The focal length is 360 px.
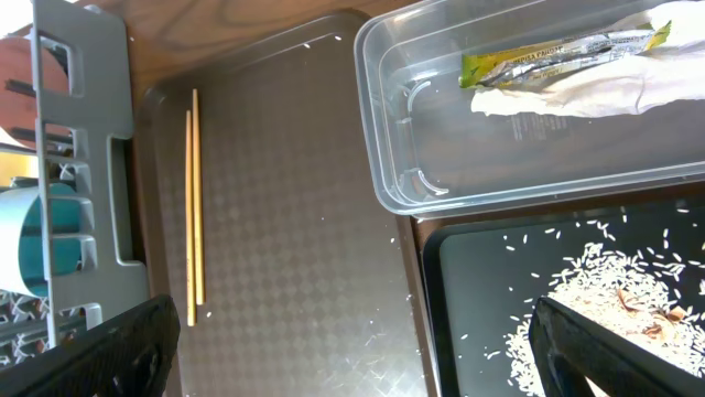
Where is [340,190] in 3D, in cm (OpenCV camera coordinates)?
(-0.8, -0.6, 34.4)

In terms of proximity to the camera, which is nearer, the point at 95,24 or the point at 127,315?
the point at 127,315

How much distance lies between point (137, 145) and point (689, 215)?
1.757 feet

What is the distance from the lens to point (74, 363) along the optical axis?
2.52 inches

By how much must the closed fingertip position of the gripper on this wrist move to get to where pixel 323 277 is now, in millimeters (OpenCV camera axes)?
(-25, 43, 251)

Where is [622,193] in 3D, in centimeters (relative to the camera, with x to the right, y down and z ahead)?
(20.7, -0.3, 26.8)

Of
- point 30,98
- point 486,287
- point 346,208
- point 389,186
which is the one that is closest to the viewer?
point 389,186

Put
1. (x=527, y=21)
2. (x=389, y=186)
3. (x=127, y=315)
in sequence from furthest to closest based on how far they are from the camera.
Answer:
(x=527, y=21) → (x=389, y=186) → (x=127, y=315)

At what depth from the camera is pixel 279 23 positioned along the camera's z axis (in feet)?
1.232

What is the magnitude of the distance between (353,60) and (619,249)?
0.276 m

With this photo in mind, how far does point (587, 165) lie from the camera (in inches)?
10.82

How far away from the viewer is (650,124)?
26.1 cm

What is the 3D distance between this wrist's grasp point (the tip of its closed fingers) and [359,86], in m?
0.180

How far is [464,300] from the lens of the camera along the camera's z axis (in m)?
0.302

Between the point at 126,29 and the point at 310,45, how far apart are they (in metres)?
0.269

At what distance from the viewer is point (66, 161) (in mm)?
363

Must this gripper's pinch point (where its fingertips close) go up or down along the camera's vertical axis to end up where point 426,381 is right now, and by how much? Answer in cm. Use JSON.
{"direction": "down", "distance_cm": 12.3}

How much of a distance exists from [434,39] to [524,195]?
0.135 m

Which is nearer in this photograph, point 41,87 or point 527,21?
point 527,21

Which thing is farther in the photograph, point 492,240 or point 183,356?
point 183,356

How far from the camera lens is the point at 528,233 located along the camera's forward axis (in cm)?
28.9

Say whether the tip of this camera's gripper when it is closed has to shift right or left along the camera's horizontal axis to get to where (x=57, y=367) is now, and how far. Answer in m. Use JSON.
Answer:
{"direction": "left", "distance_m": 0.051}

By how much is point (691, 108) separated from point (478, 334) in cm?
22.8

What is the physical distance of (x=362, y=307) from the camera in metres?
0.331

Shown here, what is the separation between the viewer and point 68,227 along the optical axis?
358 millimetres

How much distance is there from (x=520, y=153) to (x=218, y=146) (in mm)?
303

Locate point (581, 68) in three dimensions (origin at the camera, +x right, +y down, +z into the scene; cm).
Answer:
(16.9, -9.3, 25.9)
